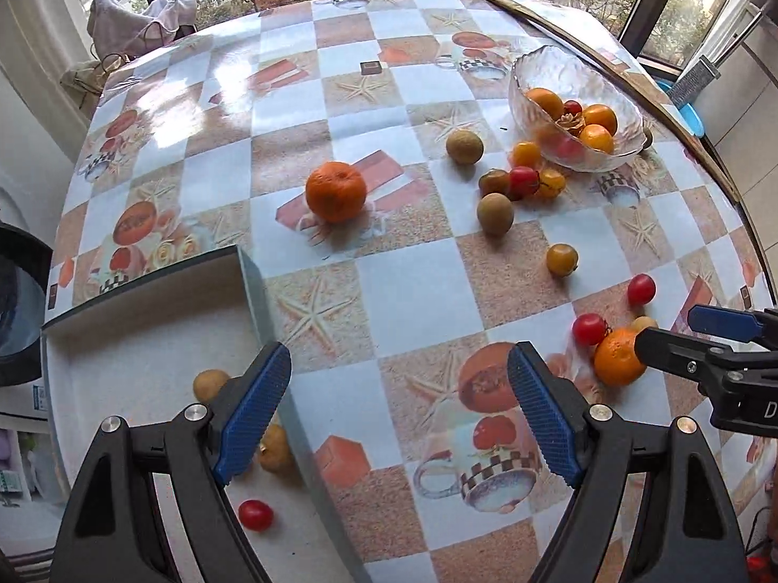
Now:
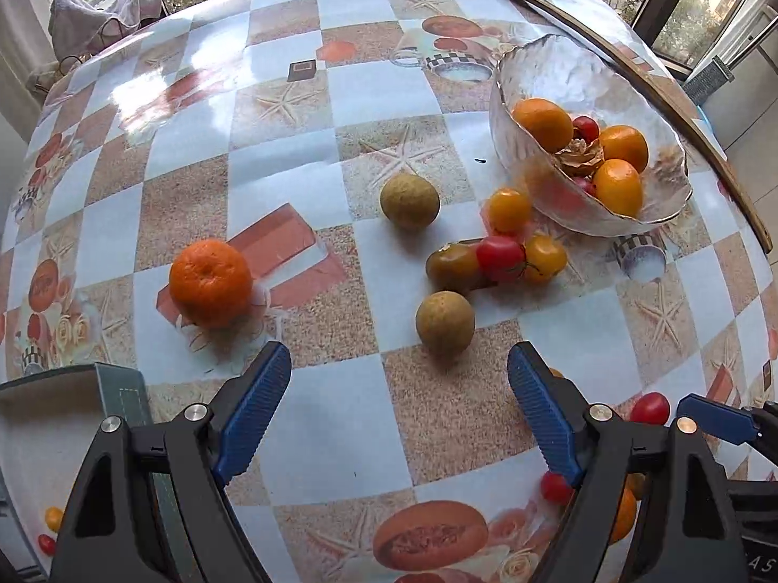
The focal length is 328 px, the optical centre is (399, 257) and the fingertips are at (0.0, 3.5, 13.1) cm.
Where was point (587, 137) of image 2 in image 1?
[573, 112]
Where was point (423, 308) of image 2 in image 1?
[482, 203]
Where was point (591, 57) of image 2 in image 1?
[575, 60]
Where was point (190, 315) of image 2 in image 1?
[324, 210]
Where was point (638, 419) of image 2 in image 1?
[632, 290]
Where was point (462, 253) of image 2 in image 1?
[501, 174]
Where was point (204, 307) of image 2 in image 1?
[341, 199]
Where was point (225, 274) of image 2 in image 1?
[355, 180]
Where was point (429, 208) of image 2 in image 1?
[478, 149]
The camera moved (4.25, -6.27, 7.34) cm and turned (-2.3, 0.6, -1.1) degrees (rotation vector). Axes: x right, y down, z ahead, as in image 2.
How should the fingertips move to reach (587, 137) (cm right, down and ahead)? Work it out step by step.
Match in image 1: (573, 112)
Lens distortion: too large to triangulate
Estimated depth ≈ 16.5 cm
Right of the camera ≈ 11.3 cm
Down from the camera ≈ -7.2 cm
Offset = (right, down, depth) - fingertips = (11.3, -7.2, 16.5) - (0.0, 3.5, 13.1) = (11.3, -10.7, 3.4) cm
If I closed now, would that point be between the fingertips? no
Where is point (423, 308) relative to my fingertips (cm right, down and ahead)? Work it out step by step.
Match in image 1: (482, 203)
Lens distortion: small
Without the rotation = (482, 203) rotated by (2.3, -0.6, 1.1) degrees = (480, 191)
Disparity in y = 191 - 308 = -117 px
Pixels from centre = 191 - 257 = -66 px
Depth = (focal length * move down - pixels from centre * move ahead) / disparity = (328 * (-6.27) - (-66) * 7.34) / (-117) = (-2056.56 - (-484.44)) / (-117) = -1572.12 / (-117) = 13.4 cm
Right of the camera = (x - centre x) * depth / focal length = (423 - 399) * 13.4 / 328 = 1.0 cm
Down from the camera = (y - centre y) * depth / focal length = (308 - 257) * 13.4 / 328 = 2.1 cm
Offset = (right, down, depth) - fingertips = (1.0, 2.1, 13.4) - (0.0, 3.5, 13.1) = (1.0, -1.4, 0.3) cm
If I closed now, would that point be between the fingertips? maybe
